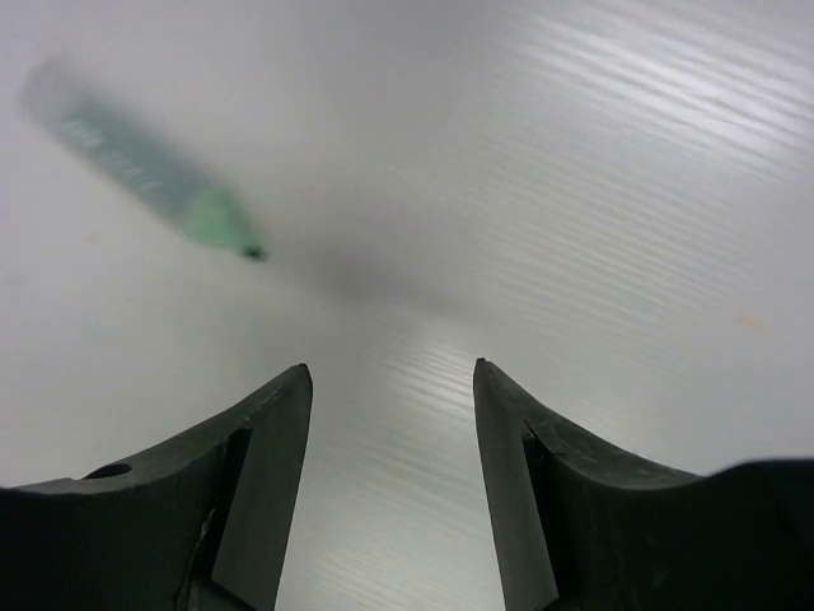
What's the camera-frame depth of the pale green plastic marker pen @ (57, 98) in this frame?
The depth is 18.5cm.
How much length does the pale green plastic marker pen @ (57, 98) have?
It's 10.6cm long.
